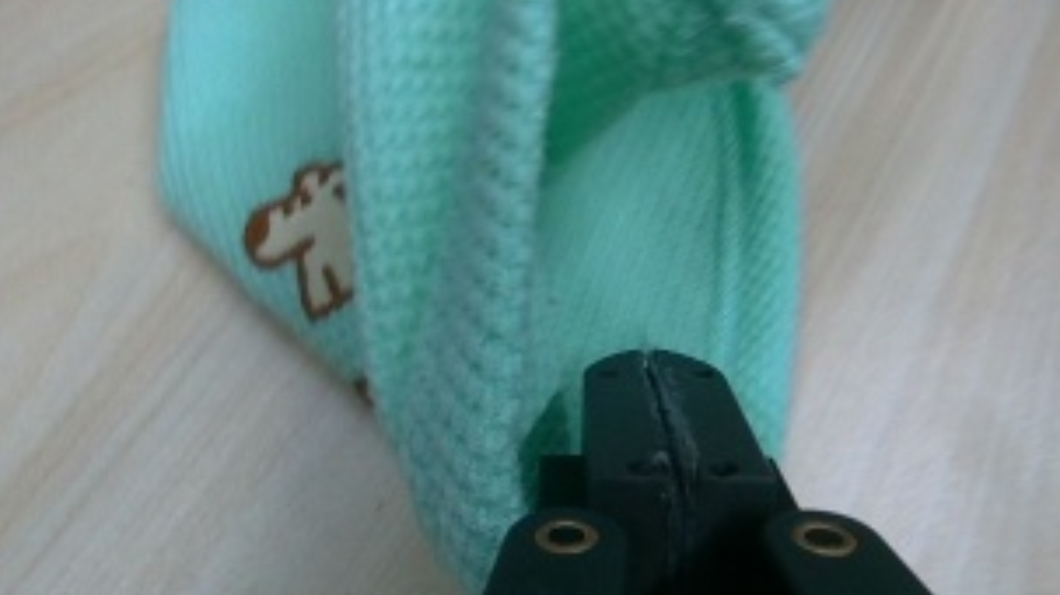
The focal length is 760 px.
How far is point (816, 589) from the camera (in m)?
0.063
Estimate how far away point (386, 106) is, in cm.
9.7
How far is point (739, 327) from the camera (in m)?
0.114
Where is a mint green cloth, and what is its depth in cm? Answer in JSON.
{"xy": [481, 159], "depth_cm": 9.2}
